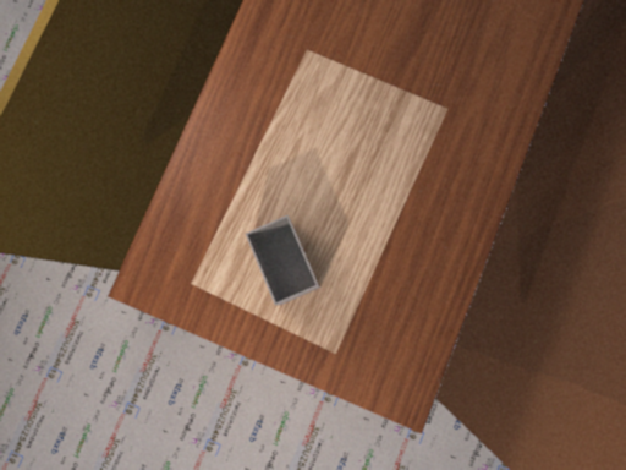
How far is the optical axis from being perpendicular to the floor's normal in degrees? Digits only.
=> 82
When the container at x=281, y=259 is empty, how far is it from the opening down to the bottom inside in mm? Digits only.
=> 71
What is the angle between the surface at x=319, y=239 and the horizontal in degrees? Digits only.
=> 0
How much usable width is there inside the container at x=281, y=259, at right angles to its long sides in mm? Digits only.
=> 70
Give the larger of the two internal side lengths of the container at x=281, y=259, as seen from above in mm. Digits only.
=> 121
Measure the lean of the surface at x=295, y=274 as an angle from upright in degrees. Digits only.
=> 90
